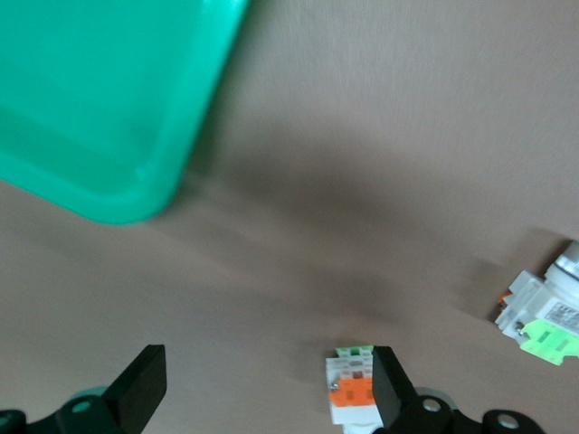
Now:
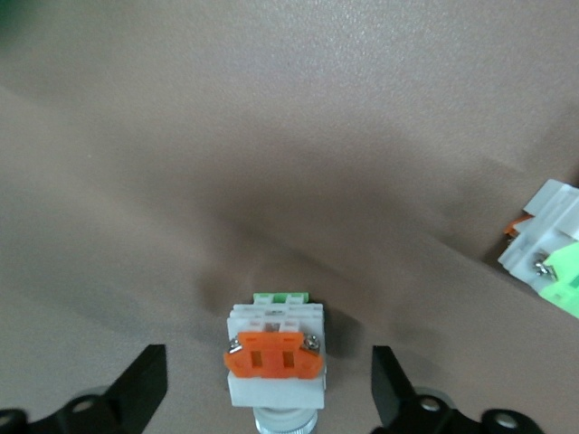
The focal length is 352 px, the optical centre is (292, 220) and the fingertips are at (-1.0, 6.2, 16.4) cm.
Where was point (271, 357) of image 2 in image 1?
[359, 393]
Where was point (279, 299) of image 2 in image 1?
[354, 352]
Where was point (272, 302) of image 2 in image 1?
[351, 354]
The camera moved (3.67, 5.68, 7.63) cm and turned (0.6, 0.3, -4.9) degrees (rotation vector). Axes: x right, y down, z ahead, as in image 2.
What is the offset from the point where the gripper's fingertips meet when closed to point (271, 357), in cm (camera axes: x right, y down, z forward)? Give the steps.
In image 1: (359, 393)
Lens distortion: small
Corrected for the turn = (359, 393) rotated by (-0.6, -0.3, 4.9) degrees = (342, 402)
Disparity in x = 342 − 271 = 71 px
Pixels from centre = 342 − 292 = 50 px
Depth = (focal length × move right − pixels from centre × move ahead) ÷ disparity = (352 × 3.67 − 50 × 7.63) ÷ 71 = (1291.84 − 381.5) ÷ 71 = 910.34 ÷ 71 = 12.8 cm
Right of the camera = (x − centre x) × depth ÷ focal length = (271 − 292) × 12.8 ÷ 352 = -0.8 cm
Down from the camera = (y − centre y) × depth ÷ focal length = (357 − 220) × 12.8 ÷ 352 = 5.0 cm
Offset = (right, down, depth) − fingertips = (-0.8, 5.0, 12.8) − (-1.0, 6.2, 16.4) = (0.2, -1.2, -3.6) cm
Would the fingertips close on that exact spot? maybe
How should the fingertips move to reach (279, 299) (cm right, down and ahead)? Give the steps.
In image 1: (354, 352)
Lens distortion: small
Corrected for the turn = (354, 352) rotated by (-0.6, -0.3, 4.9) degrees = (341, 361)
Disparity in x = 341 − 279 = 62 px
Pixels from centre = 341 − 292 = 49 px
Depth = (focal length × move right − pixels from centre × move ahead) ÷ disparity = (352 × 3.67 − 49 × 7.63) ÷ 62 = (1291.84 − 373.87) ÷ 62 = 917.97 ÷ 62 = 14.8 cm
Right of the camera = (x − centre x) × depth ÷ focal length = (279 − 292) × 14.8 ÷ 352 = -0.5 cm
Down from the camera = (y − centre y) × depth ÷ focal length = (299 − 220) × 14.8 ÷ 352 = 3.3 cm
Offset = (right, down, depth) − fingertips = (-0.5, 3.3, 14.8) − (-1.0, 6.2, 16.4) = (0.5, -2.9, -1.6) cm
Would the fingertips close on that exact spot? no
